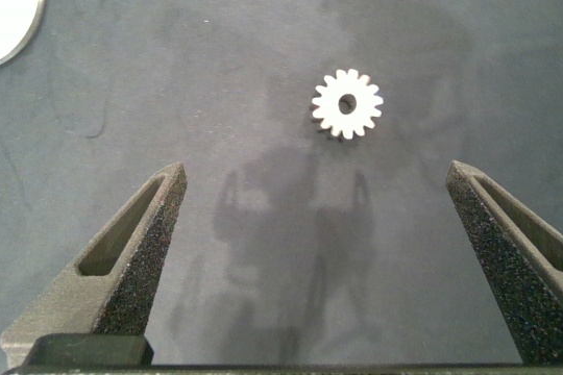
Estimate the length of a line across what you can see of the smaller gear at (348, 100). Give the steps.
Real span ~ 4.6 cm
Opposite edges: (341, 133), (355, 70)
Span in the image = sqrt((355 - 341)**2 + (133 - 70)**2) = 65 px
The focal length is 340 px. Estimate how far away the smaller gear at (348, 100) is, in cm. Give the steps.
Depth = focal length * real span / span in the image = 340 * 4.6 / 65 = 24.1 cm
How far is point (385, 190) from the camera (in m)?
0.28
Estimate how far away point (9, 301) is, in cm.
29.1
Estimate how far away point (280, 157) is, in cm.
28.1
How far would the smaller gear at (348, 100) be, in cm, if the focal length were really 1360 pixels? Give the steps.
Depth = focal length * real span / span in the image = 1360 * 4.6 / 65 = 96.2 cm
